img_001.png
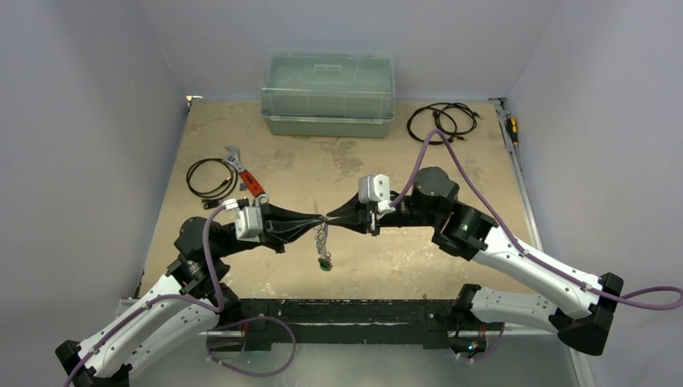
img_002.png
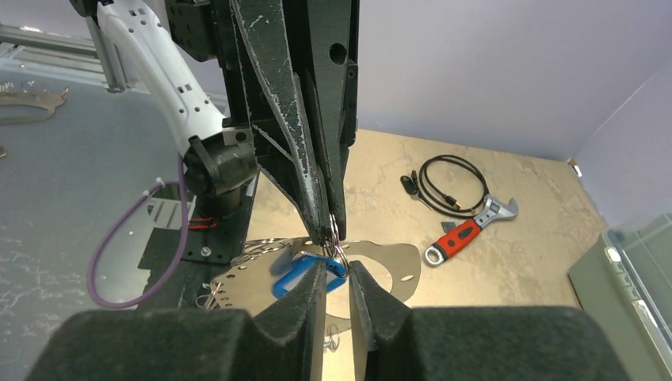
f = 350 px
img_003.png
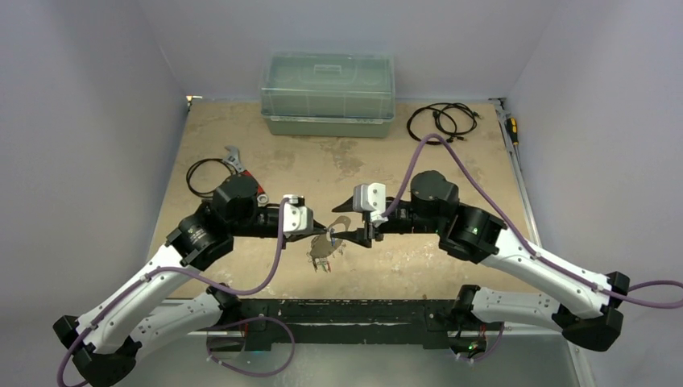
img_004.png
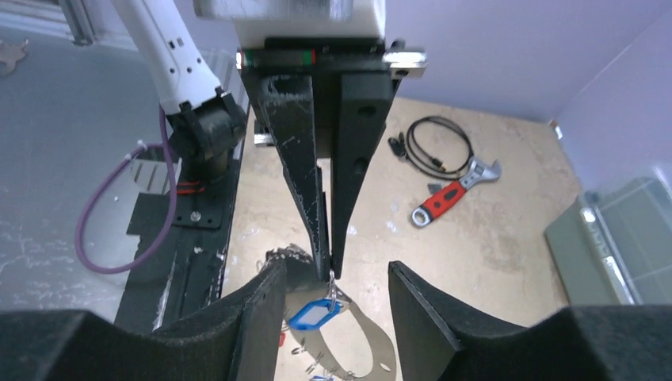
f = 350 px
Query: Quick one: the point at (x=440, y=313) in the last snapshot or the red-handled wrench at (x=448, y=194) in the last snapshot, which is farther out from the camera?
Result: I think the red-handled wrench at (x=448, y=194) in the last snapshot.
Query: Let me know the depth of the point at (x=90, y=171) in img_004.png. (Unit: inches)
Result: It's about 19.1 inches away.
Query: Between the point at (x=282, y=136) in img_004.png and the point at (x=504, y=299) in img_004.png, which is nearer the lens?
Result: The point at (x=282, y=136) in img_004.png, by the look of it.
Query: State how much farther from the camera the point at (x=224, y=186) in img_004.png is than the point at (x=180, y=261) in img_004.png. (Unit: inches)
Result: About 2.8 inches further away.
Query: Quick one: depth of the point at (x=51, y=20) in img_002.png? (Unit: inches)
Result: 27.4 inches from the camera.
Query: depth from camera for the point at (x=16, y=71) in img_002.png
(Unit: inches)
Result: About 25.5 inches from the camera.
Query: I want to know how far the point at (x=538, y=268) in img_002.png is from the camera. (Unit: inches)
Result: Around 23.6 inches.
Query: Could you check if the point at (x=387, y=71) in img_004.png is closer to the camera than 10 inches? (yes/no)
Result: yes
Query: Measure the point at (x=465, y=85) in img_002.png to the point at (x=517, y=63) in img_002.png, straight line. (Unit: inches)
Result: I'd say 4.1 inches.
